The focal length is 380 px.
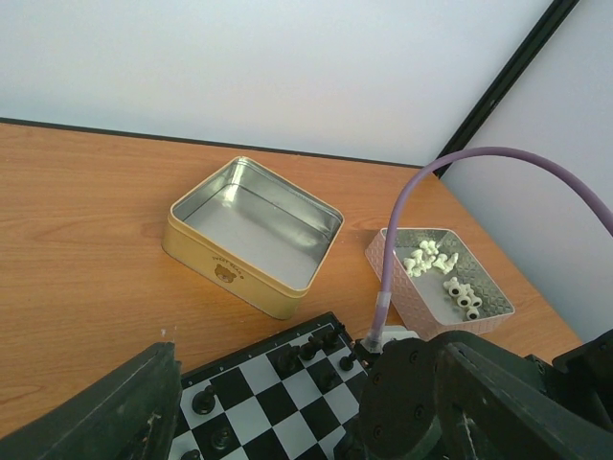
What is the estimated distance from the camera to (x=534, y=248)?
78.5cm

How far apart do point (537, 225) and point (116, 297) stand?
79.8 centimetres

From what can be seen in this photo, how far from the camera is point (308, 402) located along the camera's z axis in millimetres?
360

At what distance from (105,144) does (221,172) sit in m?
0.181

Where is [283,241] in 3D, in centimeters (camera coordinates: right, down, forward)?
(-2.9, 1.5, 53.4)

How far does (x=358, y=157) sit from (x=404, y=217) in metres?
0.216

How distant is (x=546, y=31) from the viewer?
0.746 meters

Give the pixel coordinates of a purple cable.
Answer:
(392, 226)

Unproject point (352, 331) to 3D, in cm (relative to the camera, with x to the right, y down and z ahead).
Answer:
(6.2, 12.5, 46.9)

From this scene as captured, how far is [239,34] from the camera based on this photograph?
56.2 centimetres

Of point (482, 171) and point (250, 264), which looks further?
point (482, 171)

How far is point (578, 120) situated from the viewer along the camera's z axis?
2.363ft

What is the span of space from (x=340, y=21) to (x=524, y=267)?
625mm

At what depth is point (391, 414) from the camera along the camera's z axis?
0.170 meters

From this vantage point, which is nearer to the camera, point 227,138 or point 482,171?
point 227,138

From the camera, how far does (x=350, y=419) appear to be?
365 mm

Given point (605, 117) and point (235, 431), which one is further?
point (605, 117)

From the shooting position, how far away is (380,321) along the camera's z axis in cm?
28.8
